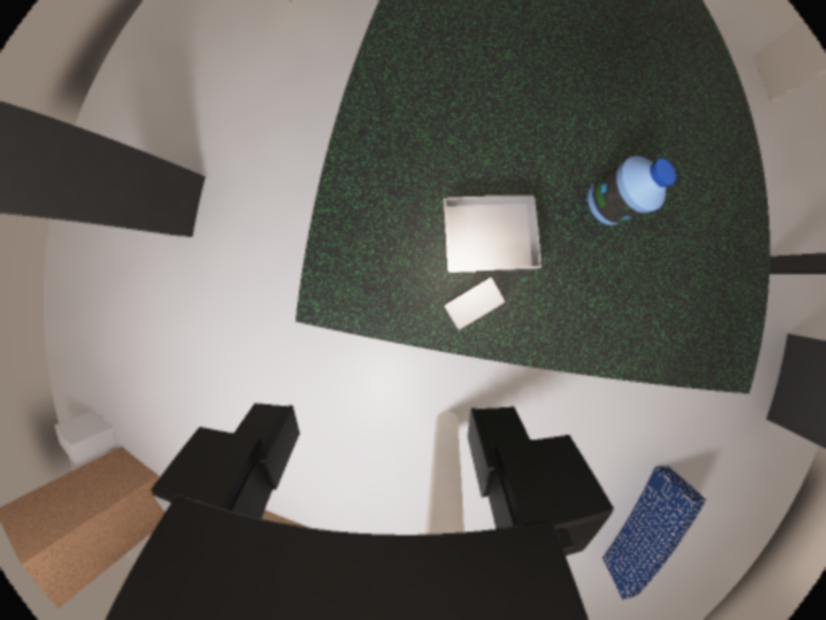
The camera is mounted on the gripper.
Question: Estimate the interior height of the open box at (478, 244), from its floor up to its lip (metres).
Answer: 0.034 m

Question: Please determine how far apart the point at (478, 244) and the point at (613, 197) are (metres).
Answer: 0.193 m

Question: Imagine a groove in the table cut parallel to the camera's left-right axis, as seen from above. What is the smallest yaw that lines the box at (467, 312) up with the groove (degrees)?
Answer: 31 deg

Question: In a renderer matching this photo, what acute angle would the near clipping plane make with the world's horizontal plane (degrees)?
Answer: 7 deg

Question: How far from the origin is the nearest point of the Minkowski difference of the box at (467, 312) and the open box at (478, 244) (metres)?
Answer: 0.009 m

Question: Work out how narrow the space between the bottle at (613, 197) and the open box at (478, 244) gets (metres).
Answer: 0.098 m

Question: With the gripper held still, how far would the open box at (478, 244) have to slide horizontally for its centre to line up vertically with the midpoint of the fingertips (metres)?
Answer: 0.141 m

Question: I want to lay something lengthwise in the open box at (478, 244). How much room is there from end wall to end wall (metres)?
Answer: 0.112 m

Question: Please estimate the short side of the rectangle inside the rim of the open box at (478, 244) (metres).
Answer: 0.088 m

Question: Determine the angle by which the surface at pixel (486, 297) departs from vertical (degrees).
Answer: 90 deg

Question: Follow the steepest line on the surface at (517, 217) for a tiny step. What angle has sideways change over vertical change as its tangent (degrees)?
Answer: 90 deg

